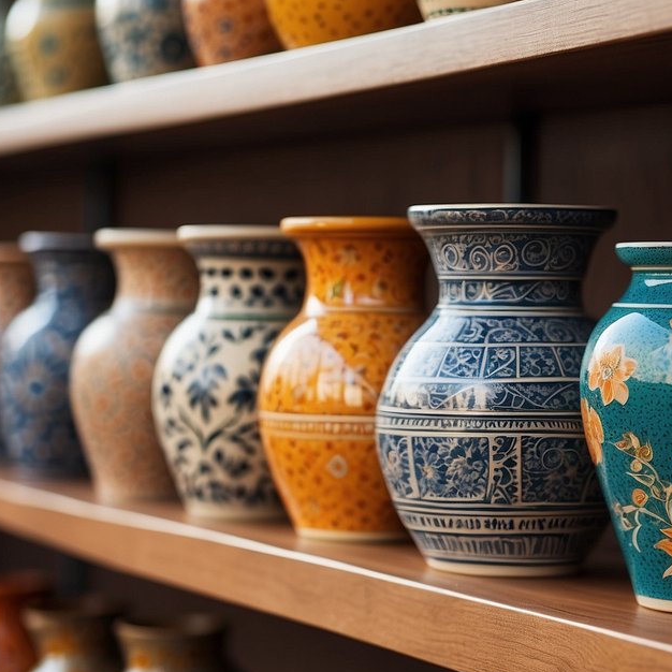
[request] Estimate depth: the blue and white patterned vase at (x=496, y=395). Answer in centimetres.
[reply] Approximately 140.5 cm.
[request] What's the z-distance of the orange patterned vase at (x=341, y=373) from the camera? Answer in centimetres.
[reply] I'd say 154.4 cm.
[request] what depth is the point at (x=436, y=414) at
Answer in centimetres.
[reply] Depth: 141.6 cm.
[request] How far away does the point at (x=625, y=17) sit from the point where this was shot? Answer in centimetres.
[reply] The point at (x=625, y=17) sits about 127.4 cm away.
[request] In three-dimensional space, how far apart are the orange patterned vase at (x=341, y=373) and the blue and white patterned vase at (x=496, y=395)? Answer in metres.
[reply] Just about 0.170 m.
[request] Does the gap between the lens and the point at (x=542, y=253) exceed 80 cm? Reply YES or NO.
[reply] YES
